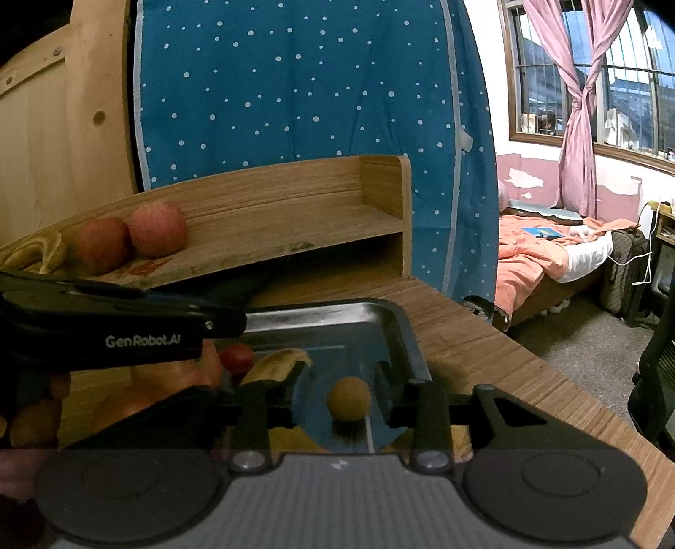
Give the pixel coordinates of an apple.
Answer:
[177,376]

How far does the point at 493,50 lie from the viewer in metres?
1.853

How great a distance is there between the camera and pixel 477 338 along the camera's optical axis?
0.796ft

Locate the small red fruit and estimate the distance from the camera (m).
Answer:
[236, 358], 0.215 m

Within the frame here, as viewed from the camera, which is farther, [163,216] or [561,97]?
[561,97]

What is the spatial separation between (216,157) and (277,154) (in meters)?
0.080

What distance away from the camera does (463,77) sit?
34.7 cm

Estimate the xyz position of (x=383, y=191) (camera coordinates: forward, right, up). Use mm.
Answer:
(357, 51, 120)

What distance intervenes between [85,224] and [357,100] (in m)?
0.366

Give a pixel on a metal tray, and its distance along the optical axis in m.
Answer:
(380, 321), 0.271 m

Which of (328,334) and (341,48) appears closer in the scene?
(328,334)

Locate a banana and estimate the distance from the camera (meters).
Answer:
[276, 365], 0.198 meters

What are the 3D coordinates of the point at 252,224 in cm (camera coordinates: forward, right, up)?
(35.9, -10.6, 8.2)

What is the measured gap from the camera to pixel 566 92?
1.567 meters

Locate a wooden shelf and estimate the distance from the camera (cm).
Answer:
[274,228], 33.7 cm

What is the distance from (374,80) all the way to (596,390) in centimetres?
141.3

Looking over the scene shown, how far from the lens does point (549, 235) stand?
1.429m

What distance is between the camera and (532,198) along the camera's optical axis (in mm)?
2128

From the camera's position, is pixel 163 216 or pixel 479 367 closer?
pixel 479 367

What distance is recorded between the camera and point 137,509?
1.35 inches

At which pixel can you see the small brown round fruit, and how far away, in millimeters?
(348, 399), 175 millimeters

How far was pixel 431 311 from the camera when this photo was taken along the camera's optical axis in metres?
0.289

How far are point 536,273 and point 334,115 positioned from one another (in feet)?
3.561
